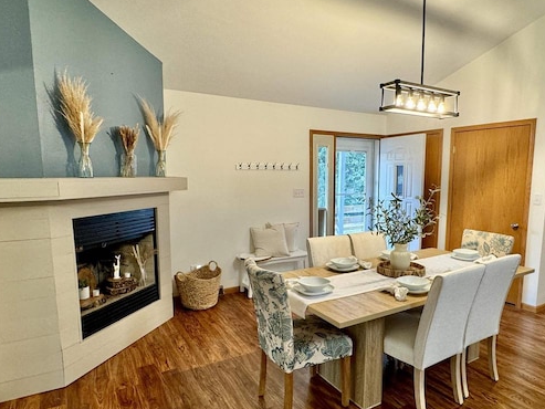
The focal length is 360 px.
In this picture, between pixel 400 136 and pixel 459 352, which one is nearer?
pixel 459 352

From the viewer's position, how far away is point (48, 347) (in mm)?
2508

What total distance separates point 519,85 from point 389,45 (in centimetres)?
144

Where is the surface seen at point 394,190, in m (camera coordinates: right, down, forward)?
(1.80, -0.20, 5.25)

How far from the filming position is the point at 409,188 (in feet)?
16.4

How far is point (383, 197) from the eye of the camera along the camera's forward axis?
5423 mm

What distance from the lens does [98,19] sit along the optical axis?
115 inches

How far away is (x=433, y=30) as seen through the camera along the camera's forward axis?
3.54 metres

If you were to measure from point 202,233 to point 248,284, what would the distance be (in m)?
0.80

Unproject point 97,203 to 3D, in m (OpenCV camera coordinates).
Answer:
(-1.27, 0.00, 2.79)

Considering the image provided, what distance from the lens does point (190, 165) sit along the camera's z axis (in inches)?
164

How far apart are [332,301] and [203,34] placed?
2.53 meters

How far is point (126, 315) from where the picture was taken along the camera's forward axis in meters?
3.16

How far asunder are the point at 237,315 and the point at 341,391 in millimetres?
1663

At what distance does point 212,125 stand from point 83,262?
1.99 m

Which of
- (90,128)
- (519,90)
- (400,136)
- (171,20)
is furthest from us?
(400,136)

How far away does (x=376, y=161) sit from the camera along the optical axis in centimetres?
554

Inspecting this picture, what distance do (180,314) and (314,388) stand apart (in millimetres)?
1906

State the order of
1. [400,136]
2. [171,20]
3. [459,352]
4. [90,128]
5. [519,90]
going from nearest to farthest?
[459,352] < [90,128] < [171,20] < [519,90] < [400,136]

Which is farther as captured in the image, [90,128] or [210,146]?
[210,146]

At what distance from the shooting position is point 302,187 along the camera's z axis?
4.91 meters

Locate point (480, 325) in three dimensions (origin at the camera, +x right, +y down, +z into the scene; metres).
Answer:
(1.36, 0.79, 2.24)

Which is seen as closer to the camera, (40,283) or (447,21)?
(40,283)
